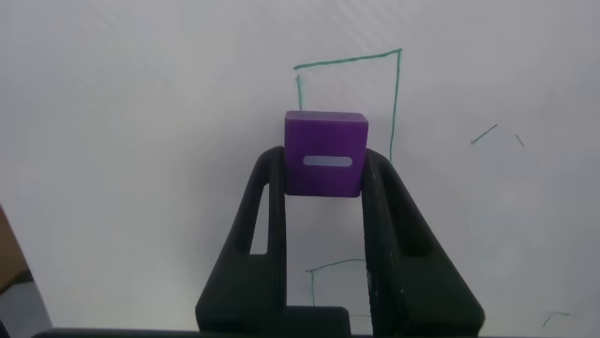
Input: Give the depth of the spot at pixel (25,231) relative to the camera.
Output: About 163 mm
Input: If I drew a straight line from the spot at pixel (25,231) to the spot at pixel (93,149), how long would it be?
Output: About 68 mm
Input: Along the viewing direction, how far away is the spot at pixel (37,27)?
Output: About 123 mm
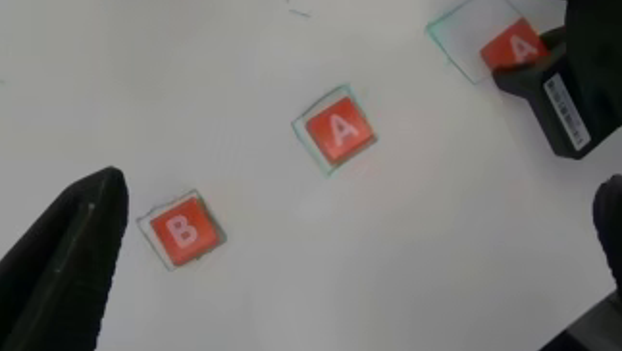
Input: Give the depth of the spot at pixel (168,338) relative to the camera.
Output: About 359 mm
Input: If I drew a straight line from the spot at pixel (389,35) to the spot at pixel (14,62), how long would it be?
Output: About 229 mm
Input: Along the viewing direction, how far away is the spot at pixel (588,215)?
Output: About 399 mm
